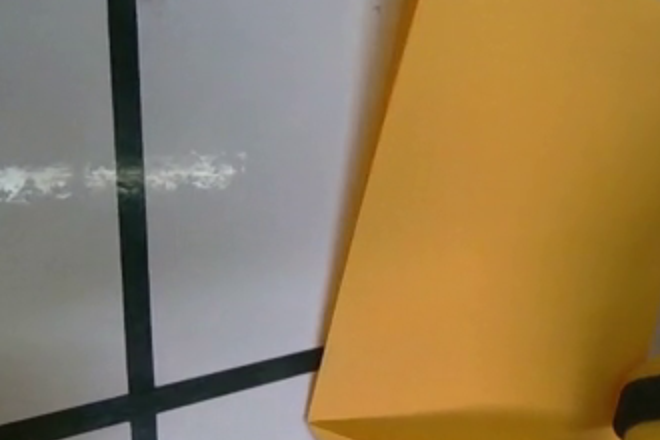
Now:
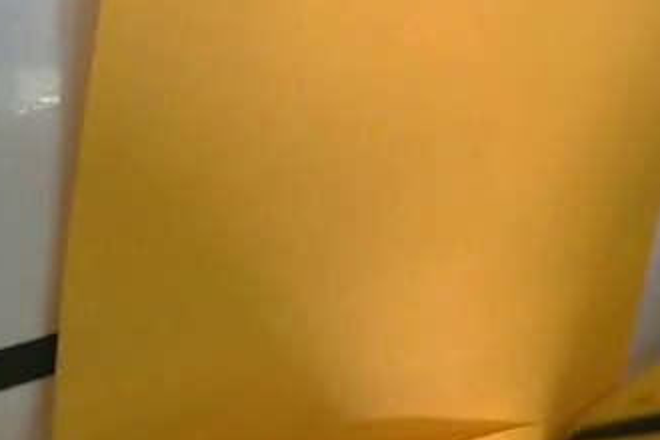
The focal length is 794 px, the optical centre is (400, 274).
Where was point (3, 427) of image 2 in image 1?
[291, 393]
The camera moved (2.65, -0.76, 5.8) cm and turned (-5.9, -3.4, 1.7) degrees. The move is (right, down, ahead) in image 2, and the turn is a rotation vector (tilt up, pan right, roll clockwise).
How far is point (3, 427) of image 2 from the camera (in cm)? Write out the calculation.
Match in image 1: (291, 393)
Lens distortion: small
Without the rotation = (291, 393) rotated by (5.9, 3.4, -1.7) degrees = (342, 312)
Shift in x = 342 - 3 = 339 px
Pixels from centre = 342 - 400 = -58 px
Depth = (focal length * move right - pixels from centre * move ahead) / shift = (794 * 2.65 - (-58) * 5.8) / 339 = (2104.1 - (-336.4)) / 339 = 2440.5 / 339 = 7.2 cm
